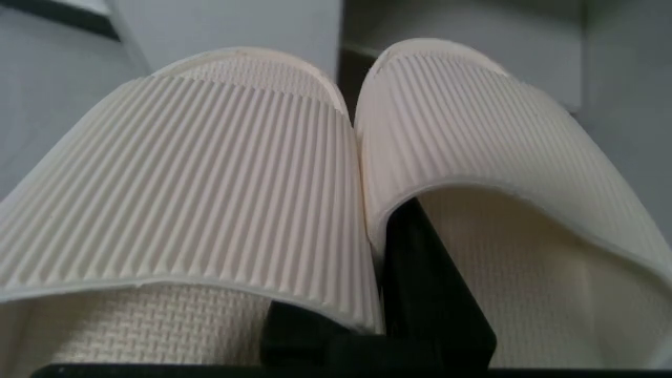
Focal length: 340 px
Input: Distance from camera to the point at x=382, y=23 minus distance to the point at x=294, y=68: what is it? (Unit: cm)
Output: 30.3
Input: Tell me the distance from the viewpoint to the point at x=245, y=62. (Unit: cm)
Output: 14.9
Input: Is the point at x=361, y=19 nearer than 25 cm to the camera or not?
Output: Nope.
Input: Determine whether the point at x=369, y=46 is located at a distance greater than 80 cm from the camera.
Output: Nope.
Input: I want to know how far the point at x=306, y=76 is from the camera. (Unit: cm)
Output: 14.9
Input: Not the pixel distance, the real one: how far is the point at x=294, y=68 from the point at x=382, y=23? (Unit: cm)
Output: 35.6
